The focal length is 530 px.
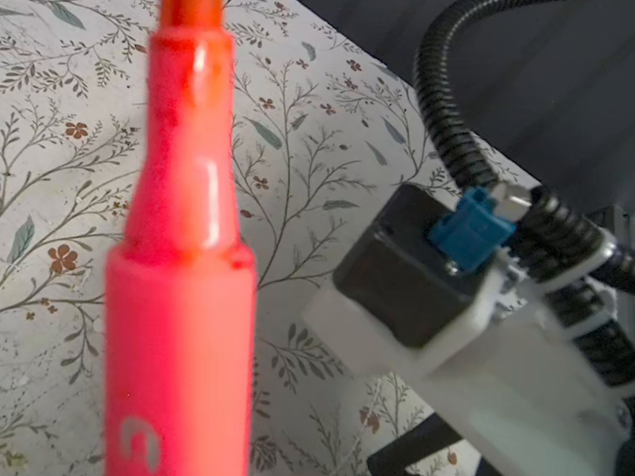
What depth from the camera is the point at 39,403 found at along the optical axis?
0.205 metres

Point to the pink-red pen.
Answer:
[179,343]

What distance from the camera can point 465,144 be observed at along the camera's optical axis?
165mm

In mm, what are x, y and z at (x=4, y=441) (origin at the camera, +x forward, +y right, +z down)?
(190, -122, 76)

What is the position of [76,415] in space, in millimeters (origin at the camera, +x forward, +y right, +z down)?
(212, -102, 71)

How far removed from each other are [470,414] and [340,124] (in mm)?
327

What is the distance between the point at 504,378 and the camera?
0.546 feet

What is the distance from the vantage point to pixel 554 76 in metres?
0.591

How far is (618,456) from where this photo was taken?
178mm

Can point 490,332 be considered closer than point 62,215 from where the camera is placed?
Yes

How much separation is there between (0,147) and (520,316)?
0.829 feet

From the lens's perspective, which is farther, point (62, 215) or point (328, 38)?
point (328, 38)

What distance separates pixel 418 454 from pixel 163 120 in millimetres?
223

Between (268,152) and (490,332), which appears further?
(268,152)

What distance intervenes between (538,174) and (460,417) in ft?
1.725

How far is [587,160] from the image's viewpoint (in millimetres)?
622

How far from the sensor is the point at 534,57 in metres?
0.586

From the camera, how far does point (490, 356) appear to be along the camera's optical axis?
0.165 meters
